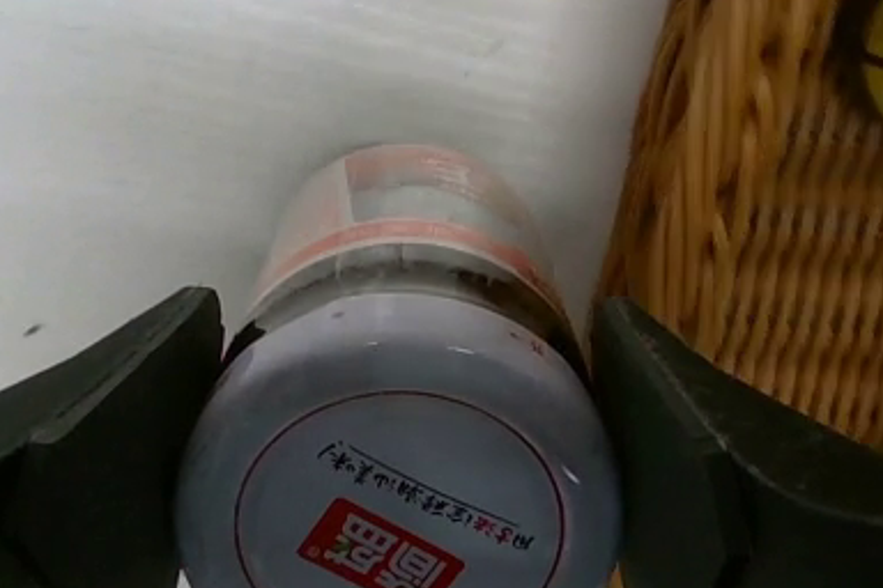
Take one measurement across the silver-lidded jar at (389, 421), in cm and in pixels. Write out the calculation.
Actual size: about 5.2 cm
Endpoints: (233, 356), (619, 518)
Size in the image = sqrt((619 - 233)^2 + (518 - 356)^2) = 419 px
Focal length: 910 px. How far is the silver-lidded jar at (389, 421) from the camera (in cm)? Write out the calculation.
Depth = focal length * actual size / size in the image = 910 * 5.2 / 419 = 11.3 cm
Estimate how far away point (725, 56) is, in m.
0.161
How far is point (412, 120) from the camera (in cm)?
22.2
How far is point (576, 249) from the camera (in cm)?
23.5
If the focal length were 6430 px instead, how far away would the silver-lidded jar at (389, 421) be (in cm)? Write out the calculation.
Depth = focal length * actual size / size in the image = 6430 * 5.2 / 419 = 79.8 cm
